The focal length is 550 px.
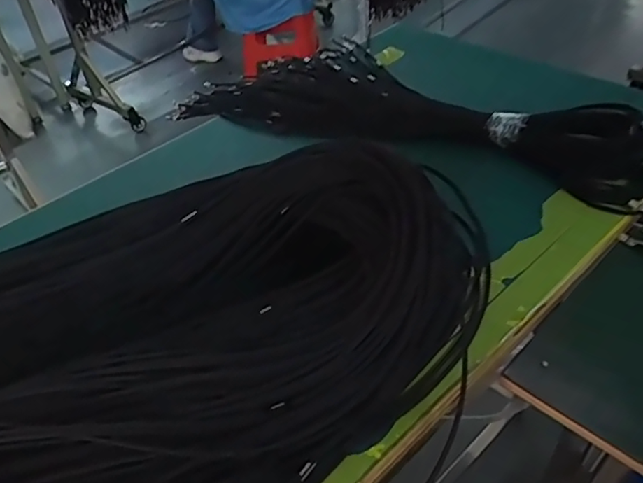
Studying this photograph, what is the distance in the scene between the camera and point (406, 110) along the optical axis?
79.3 centimetres

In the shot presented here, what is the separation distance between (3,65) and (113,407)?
2250mm

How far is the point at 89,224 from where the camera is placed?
604 mm

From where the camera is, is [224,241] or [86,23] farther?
[86,23]

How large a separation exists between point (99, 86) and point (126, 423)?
88.50 inches

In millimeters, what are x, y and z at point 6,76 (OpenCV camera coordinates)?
(-1291, -676, 2200)

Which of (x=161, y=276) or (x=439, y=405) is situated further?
(x=161, y=276)

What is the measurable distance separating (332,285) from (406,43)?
67.9 cm

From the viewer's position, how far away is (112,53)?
236.5 centimetres

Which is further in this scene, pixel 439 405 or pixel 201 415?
pixel 439 405

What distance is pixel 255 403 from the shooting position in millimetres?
445

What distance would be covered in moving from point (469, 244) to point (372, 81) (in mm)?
405

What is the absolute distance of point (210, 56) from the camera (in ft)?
9.125

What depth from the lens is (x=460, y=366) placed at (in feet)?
1.651

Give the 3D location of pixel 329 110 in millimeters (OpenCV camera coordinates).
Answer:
(12, -194, 822)

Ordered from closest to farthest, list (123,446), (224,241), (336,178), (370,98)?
(123,446) → (336,178) → (224,241) → (370,98)

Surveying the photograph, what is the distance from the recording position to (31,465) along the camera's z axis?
1.330 feet

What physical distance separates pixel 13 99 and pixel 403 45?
1913 mm

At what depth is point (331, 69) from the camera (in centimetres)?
96.4

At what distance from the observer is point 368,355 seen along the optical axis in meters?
0.483

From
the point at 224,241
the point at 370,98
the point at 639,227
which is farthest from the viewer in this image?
the point at 370,98

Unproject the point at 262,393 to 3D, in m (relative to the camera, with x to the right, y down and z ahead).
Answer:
(-0.049, 0.125, 0.449)

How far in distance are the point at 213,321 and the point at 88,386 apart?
0.122 metres
